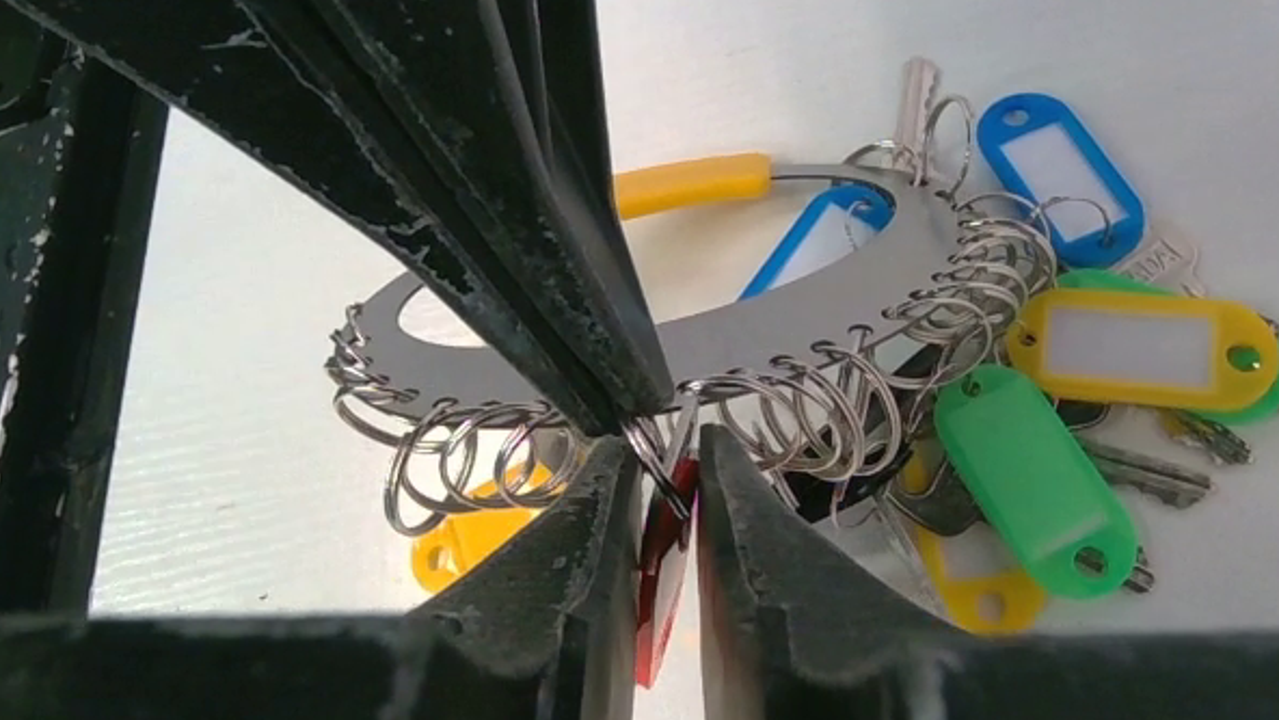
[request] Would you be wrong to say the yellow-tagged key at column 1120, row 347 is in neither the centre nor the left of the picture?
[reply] no
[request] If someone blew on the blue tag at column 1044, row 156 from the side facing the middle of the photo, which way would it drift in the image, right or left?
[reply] right
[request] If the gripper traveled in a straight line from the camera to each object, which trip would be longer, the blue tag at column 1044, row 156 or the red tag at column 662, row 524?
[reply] the blue tag
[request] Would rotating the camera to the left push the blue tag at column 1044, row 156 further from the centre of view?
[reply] yes
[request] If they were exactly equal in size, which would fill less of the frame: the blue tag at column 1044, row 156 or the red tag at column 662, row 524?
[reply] the blue tag
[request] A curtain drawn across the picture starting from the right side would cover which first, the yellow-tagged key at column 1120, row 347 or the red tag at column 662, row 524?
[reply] the yellow-tagged key
